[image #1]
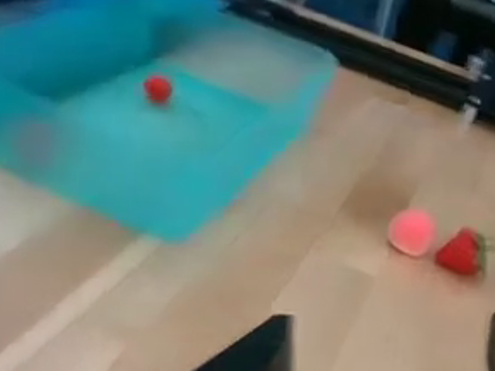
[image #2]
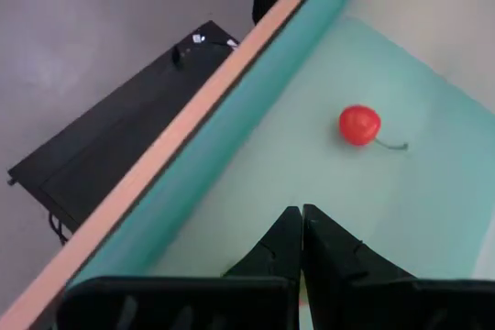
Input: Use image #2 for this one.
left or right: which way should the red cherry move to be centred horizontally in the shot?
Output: left
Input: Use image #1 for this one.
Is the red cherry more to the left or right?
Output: left
